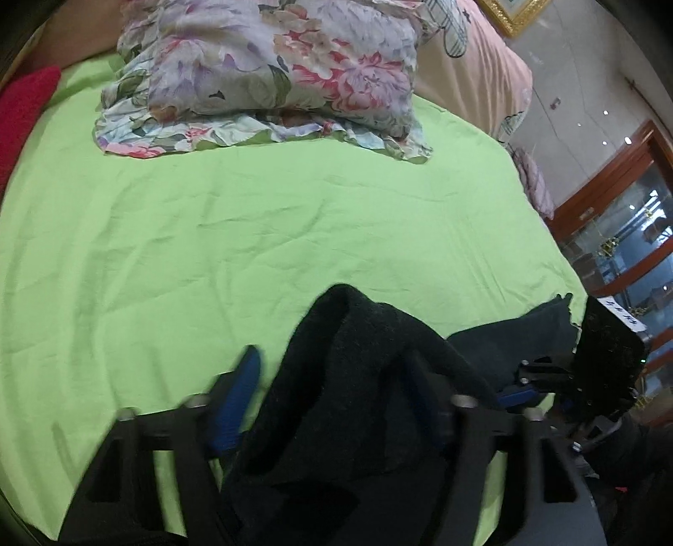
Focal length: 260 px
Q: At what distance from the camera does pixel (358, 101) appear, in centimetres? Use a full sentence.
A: The camera is separated from pixel (358, 101) by 25.4 cm.
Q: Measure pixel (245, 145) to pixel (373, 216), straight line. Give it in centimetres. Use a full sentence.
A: Pixel (245, 145) and pixel (373, 216) sit about 14.6 cm from each other.
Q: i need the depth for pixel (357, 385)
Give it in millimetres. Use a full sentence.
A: From the viewpoint of this photo, pixel (357, 385) is 110 mm away.
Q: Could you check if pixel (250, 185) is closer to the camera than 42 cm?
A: yes
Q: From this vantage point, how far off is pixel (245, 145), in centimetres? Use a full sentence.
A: Pixel (245, 145) has a depth from the camera of 21.3 cm.
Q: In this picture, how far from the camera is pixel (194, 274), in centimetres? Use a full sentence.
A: The distance from the camera to pixel (194, 274) is 14.9 cm.
